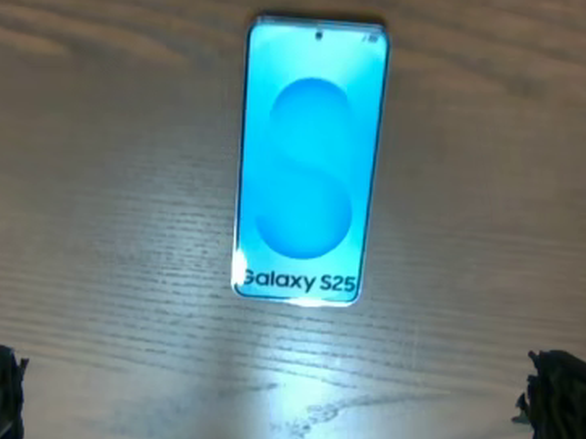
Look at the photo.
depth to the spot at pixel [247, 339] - 0.307 metres
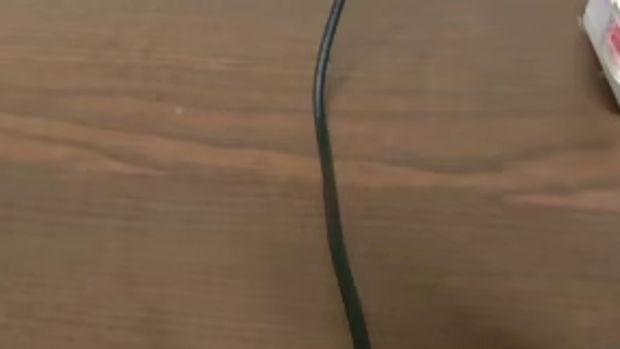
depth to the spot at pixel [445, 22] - 0.385 metres
